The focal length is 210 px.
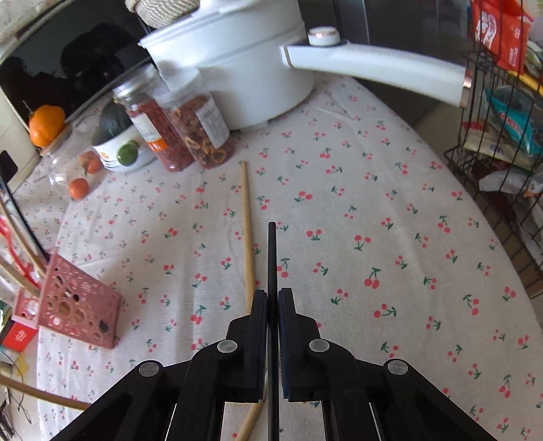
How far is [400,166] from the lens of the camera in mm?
239

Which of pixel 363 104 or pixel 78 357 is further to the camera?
pixel 363 104

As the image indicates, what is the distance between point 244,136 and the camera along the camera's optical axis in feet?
1.096

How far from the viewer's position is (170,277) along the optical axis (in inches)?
9.35

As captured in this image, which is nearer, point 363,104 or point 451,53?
point 363,104

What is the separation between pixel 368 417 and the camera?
0.047m

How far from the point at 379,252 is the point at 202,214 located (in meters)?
0.187

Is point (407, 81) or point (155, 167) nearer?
point (407, 81)

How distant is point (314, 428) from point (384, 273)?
131mm

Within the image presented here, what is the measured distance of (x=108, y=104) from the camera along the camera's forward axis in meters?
0.325

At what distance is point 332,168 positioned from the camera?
0.260 metres

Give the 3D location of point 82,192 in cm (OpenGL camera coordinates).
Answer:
(-35.8, 6.7, -37.1)

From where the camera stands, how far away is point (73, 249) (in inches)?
12.08

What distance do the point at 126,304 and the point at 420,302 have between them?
282 mm

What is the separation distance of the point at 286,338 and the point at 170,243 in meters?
0.214

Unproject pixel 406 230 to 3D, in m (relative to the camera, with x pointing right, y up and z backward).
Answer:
(0.118, -0.002, -0.200)

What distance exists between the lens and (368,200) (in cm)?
22.7
